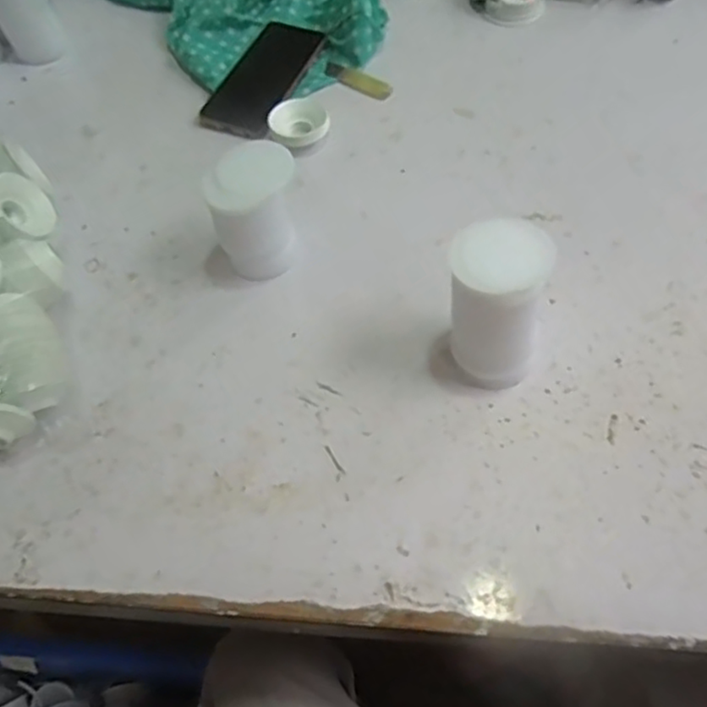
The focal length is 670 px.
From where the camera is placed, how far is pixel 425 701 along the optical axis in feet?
3.341

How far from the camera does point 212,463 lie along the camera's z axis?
1.591ft

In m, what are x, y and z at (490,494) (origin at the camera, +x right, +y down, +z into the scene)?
(0.092, 0.095, 0.450)

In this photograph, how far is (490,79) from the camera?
0.673 m

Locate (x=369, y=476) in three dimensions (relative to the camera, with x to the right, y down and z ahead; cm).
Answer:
(1.2, 8.6, 46.8)

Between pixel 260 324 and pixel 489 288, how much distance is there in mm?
206

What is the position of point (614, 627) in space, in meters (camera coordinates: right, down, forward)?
(0.157, 0.166, 0.402)

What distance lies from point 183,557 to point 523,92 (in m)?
0.530

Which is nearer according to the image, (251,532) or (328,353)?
(251,532)

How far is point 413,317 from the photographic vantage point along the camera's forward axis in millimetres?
530

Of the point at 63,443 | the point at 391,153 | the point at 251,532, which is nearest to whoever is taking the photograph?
the point at 251,532

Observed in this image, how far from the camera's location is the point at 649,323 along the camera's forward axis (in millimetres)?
514

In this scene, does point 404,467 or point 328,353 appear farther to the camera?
point 328,353

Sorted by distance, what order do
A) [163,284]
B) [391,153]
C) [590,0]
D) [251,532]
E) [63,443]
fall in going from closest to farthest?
[251,532], [63,443], [163,284], [391,153], [590,0]

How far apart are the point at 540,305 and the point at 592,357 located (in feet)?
0.191

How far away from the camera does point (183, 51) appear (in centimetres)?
71.9

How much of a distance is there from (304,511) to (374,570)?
63 mm

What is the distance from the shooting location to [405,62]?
698 mm

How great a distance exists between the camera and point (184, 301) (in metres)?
0.564

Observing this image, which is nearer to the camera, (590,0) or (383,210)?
(383,210)

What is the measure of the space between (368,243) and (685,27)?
0.433 m

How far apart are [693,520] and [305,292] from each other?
0.329 m

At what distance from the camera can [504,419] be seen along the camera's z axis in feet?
1.571
